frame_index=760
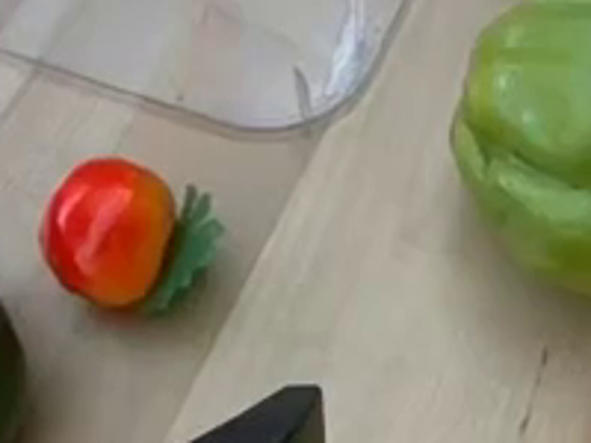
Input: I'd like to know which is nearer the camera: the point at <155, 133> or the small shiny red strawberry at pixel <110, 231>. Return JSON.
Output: {"estimate": "small shiny red strawberry at pixel <110, 231>"}
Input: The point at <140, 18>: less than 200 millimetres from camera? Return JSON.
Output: {"estimate": false}
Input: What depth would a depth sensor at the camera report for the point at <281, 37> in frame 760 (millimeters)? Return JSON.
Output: {"estimate_mm": 270}
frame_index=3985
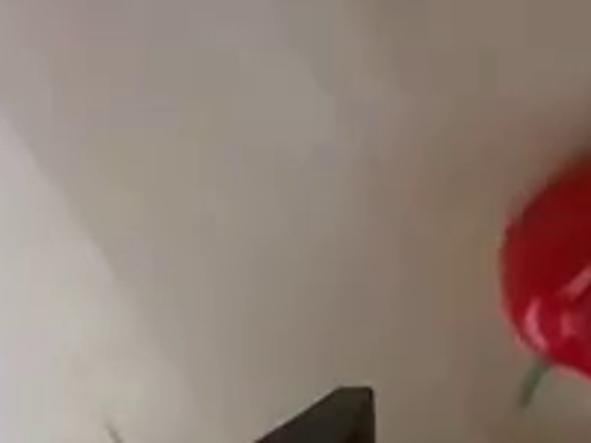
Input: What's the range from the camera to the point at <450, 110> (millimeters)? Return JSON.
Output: {"estimate_mm": 144}
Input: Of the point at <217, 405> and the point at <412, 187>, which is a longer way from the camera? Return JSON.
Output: {"estimate": "point at <217, 405>"}
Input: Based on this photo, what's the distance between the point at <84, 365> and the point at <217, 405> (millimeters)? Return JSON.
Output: {"estimate_mm": 25}
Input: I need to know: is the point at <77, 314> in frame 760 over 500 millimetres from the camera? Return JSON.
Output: {"estimate": false}
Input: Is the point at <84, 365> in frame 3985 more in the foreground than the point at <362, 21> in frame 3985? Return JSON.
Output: {"estimate": false}
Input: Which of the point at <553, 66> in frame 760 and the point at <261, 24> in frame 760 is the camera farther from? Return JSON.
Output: {"estimate": "point at <261, 24> in frame 760"}
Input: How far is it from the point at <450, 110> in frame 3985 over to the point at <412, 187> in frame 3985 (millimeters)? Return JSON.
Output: {"estimate_mm": 15}
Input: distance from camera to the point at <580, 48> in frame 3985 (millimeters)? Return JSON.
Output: {"estimate_mm": 136}
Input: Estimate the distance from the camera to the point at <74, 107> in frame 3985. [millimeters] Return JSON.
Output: {"estimate_mm": 149}
